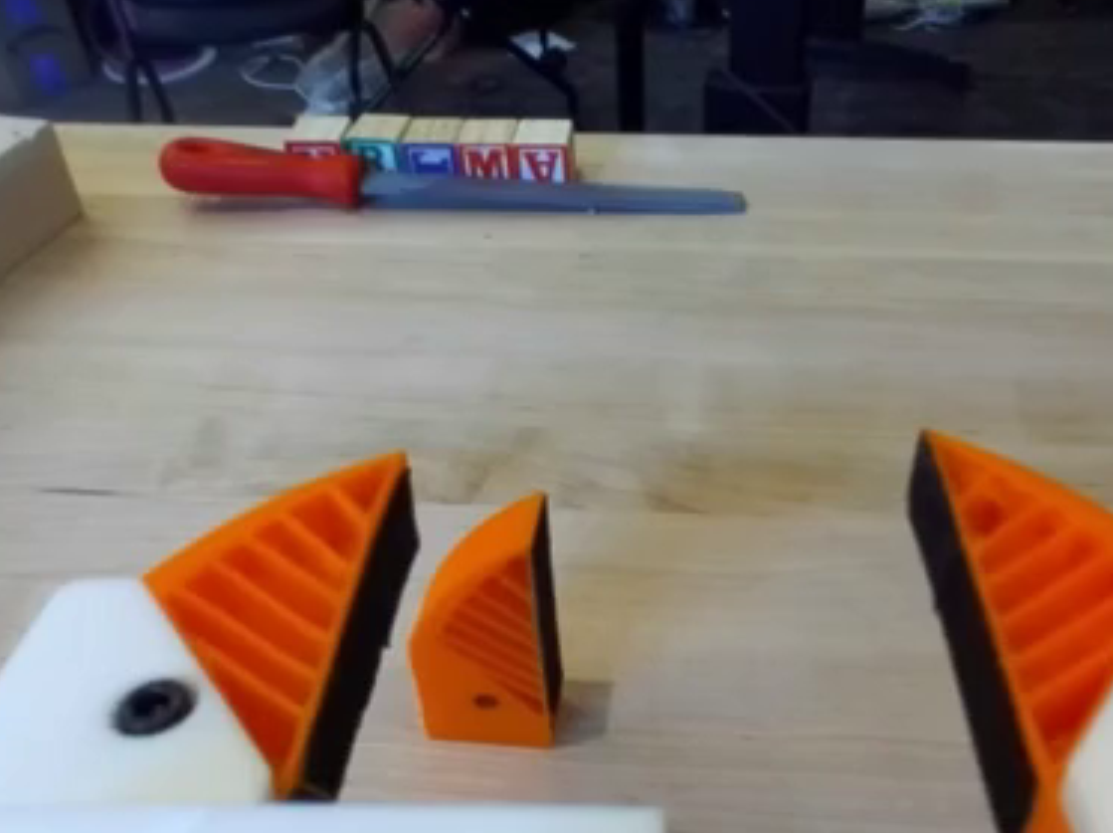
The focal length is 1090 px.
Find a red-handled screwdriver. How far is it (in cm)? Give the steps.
Position in the image: (213, 165)
Edge pixels: (159, 161), (711, 214)
Apparent size = √((711 − 159)² + (214 − 161)²) = 555 px
Real size ≈ 29.0 cm
Depth = focal length × real size / apparent size = 1090 × 29.0 / 555 = 57.0 cm
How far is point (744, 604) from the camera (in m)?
0.37
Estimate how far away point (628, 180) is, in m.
0.60
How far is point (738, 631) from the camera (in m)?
0.36
